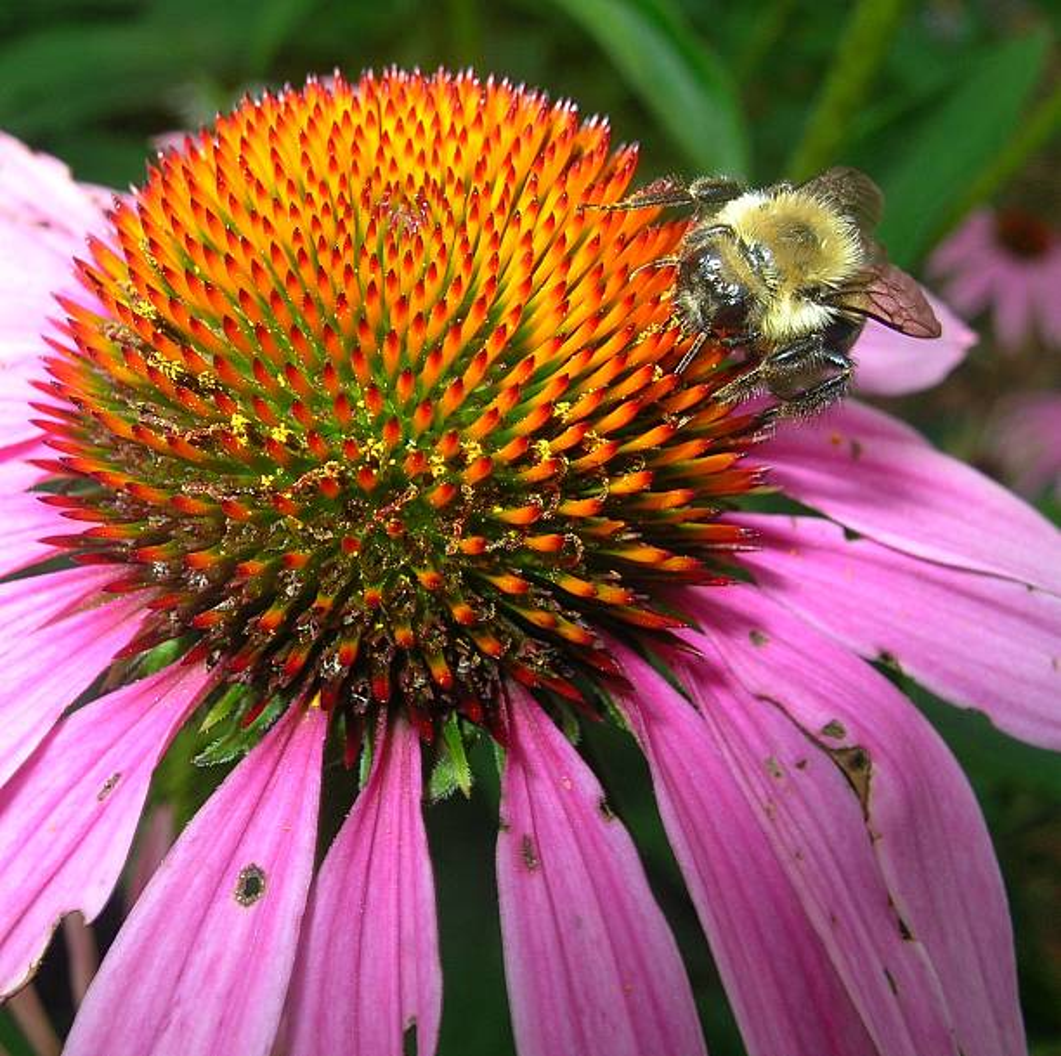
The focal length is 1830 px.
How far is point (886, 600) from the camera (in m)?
0.090
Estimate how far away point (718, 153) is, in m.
0.122
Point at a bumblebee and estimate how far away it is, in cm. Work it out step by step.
Position in the image: (786, 280)
Edge pixels: (633, 196), (938, 335)
Span in the image = √((938 - 633)² + (335 - 196)²) = 335 px
Physical span ≈ 1.6 cm
Depth = focal length × physical span / span in the image = 1830 × 1.6 / 335 = 8.7 cm
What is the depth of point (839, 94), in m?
0.128
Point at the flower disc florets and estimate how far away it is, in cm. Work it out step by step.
Position in the image: (390, 401)
Edge pixels: (68, 307), (744, 489)
Span in the image = √((744 - 68)² + (489 - 307)²) = 700 px
Physical span ≈ 3.2 cm
Depth = focal length × physical span / span in the image = 1830 × 3.2 / 700 = 8.4 cm
